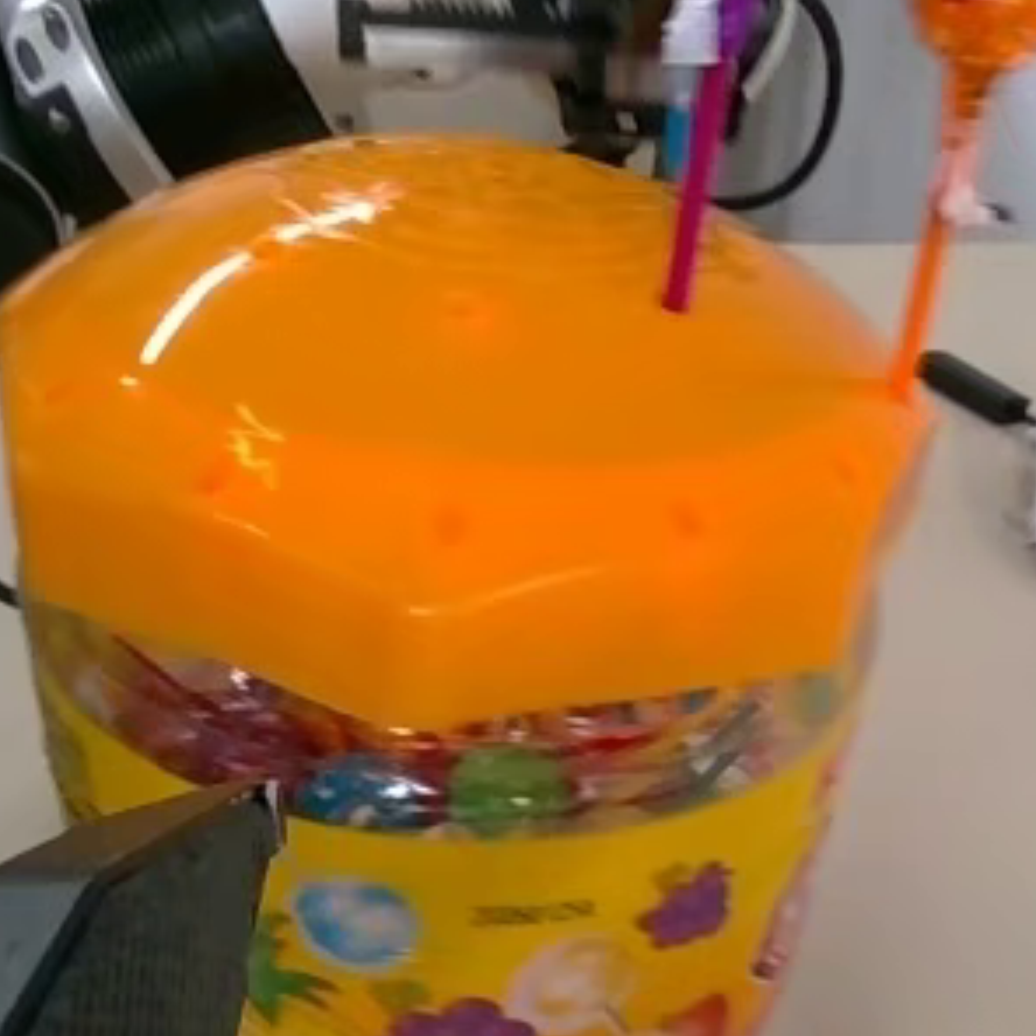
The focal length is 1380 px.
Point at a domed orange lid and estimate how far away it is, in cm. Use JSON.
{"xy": [418, 355], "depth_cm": 17.1}
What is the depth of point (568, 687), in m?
0.17
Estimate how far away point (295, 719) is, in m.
0.18
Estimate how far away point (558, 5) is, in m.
0.27
